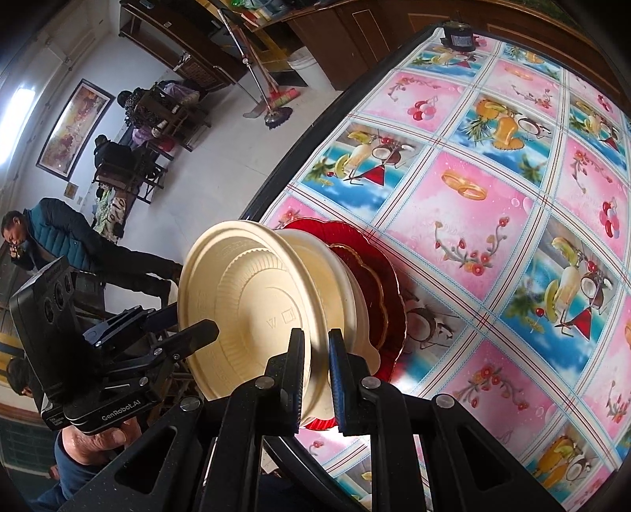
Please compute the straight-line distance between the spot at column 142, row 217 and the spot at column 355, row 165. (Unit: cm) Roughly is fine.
357 cm
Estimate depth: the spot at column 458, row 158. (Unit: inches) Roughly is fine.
9 in
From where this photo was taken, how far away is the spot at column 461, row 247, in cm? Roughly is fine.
20 cm
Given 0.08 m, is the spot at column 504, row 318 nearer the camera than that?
no
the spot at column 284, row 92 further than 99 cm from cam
yes
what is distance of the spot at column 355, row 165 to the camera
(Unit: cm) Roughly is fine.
29 cm
